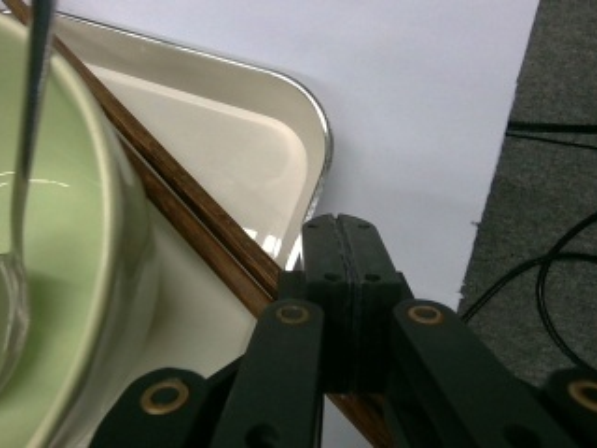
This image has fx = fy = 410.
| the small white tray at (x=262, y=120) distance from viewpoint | 5.8 inches |
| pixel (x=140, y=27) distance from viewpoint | 6.6 inches |
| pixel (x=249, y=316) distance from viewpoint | 5.2 inches |
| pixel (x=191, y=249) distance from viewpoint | 5.4 inches |
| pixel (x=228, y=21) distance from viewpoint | 6.5 inches |
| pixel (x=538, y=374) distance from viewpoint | 27.0 inches |
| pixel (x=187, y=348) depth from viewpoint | 5.1 inches |
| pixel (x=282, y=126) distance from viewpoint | 5.8 inches |
